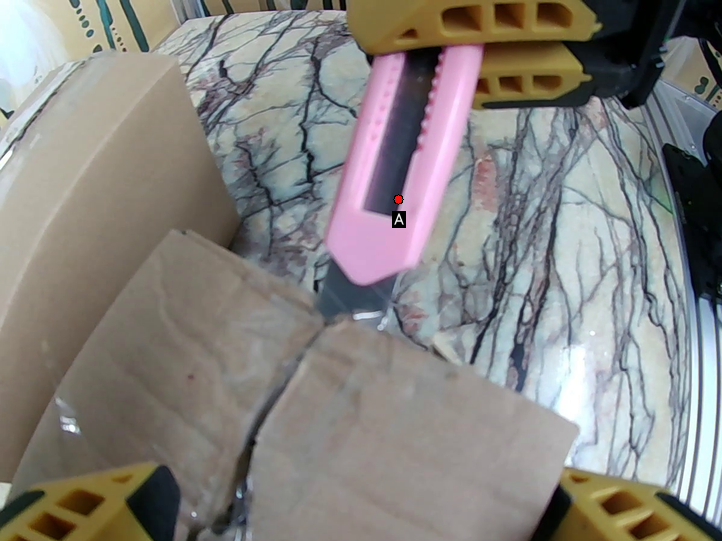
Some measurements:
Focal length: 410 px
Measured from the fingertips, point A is 71 millimetres away.
